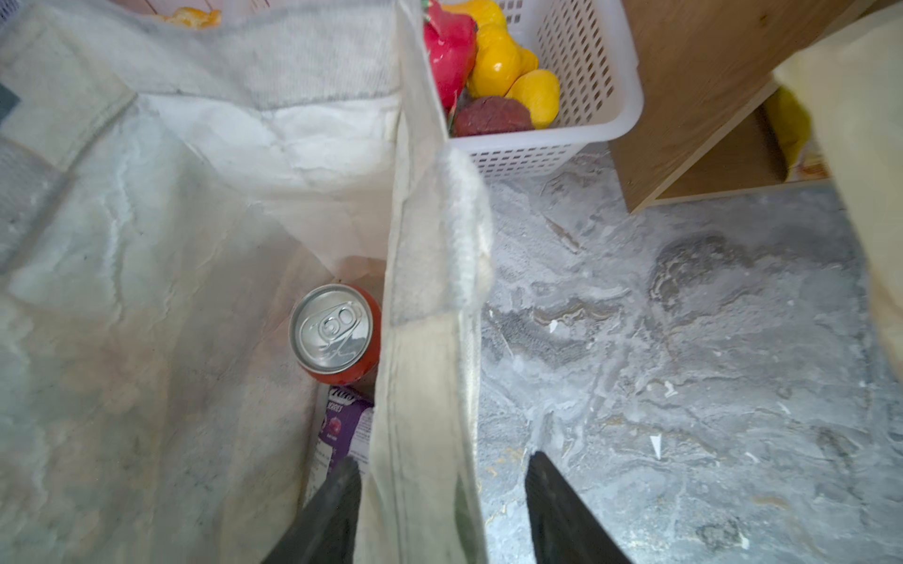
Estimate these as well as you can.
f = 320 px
* **the red soda can seen at (x=337, y=334) left-right offset:** Left 61mm
